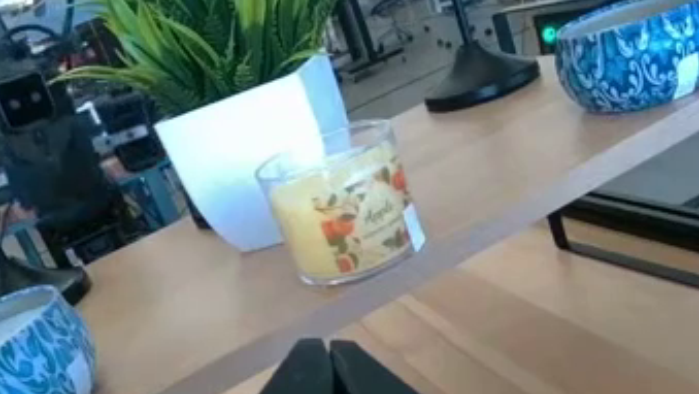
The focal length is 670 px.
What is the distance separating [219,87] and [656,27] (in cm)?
17.1

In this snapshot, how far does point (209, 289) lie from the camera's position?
27.3 cm

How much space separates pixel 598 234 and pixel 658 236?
0.05 meters

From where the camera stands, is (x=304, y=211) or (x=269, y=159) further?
(x=269, y=159)

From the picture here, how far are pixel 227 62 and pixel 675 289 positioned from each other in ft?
1.02

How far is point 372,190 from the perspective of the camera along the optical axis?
0.23m

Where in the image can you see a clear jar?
(337, 209)

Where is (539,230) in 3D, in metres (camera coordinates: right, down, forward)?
(0.151, 0.028, 0.564)

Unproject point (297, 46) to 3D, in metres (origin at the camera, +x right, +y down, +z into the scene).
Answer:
(-0.022, -0.061, 0.282)

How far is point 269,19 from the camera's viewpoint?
27.6cm

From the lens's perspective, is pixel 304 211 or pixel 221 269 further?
pixel 221 269

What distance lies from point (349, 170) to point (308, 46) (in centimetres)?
8.6

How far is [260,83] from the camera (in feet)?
0.91

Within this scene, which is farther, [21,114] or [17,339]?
[21,114]

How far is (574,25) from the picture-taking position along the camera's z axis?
12.35 inches

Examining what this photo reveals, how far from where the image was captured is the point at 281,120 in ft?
0.87

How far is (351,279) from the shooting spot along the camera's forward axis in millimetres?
231

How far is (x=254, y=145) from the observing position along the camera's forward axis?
0.883ft
